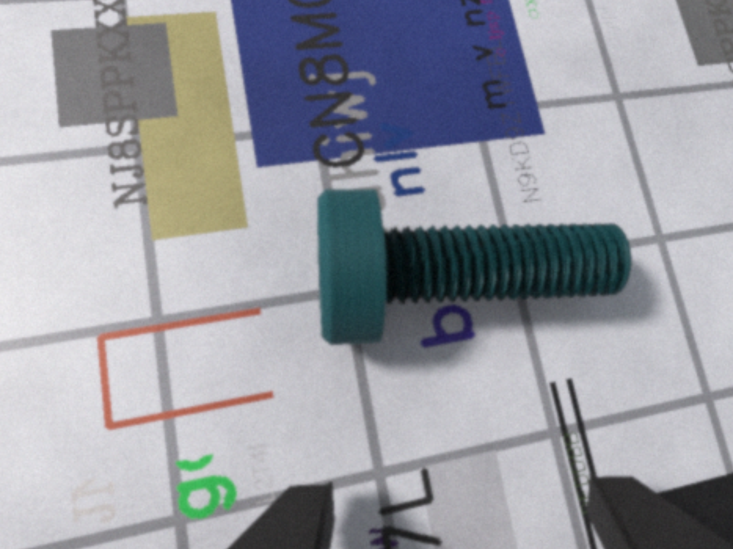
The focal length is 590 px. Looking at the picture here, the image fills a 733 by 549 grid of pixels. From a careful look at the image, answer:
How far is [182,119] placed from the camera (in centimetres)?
13.8

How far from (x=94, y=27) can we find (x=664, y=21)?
0.479ft

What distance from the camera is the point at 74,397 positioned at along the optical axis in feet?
0.401

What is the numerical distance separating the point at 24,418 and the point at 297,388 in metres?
0.052

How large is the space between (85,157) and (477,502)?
11.2cm

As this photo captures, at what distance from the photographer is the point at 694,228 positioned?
5.63 inches

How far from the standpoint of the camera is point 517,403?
0.129 m

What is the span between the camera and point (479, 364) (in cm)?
13.0

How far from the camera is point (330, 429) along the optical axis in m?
0.124

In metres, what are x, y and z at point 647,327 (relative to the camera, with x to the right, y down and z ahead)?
(0.067, 0.013, 0.136)

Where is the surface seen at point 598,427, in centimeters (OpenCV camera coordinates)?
(5.2, 3.4, 12.9)

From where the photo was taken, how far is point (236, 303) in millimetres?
129

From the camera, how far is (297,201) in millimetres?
136
